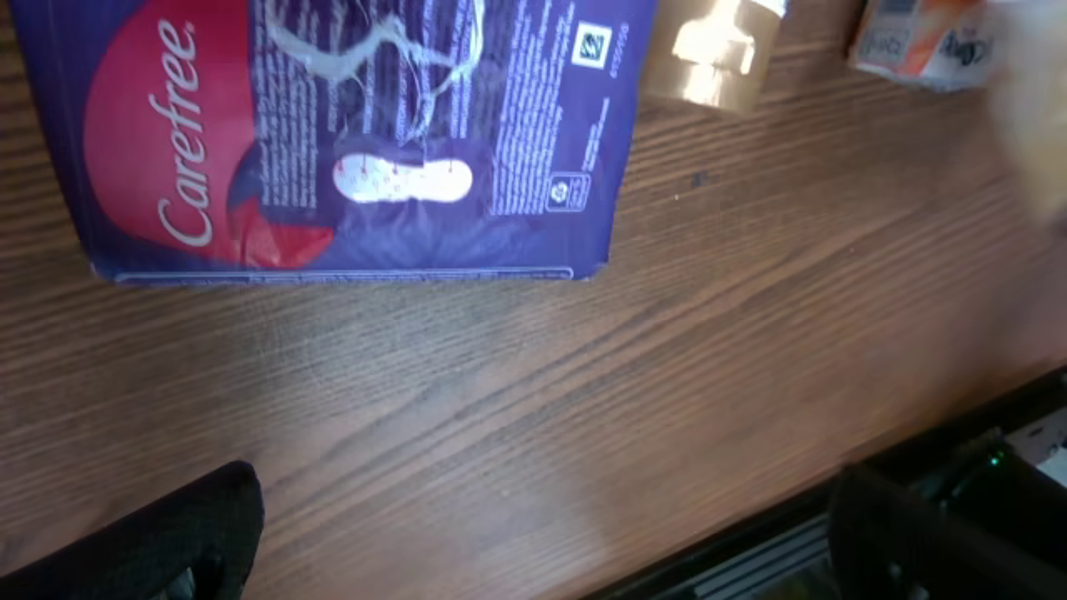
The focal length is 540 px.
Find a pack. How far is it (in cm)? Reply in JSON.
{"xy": [302, 140], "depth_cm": 10.8}
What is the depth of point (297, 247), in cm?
11.8
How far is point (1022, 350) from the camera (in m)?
0.388
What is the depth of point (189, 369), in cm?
18.1
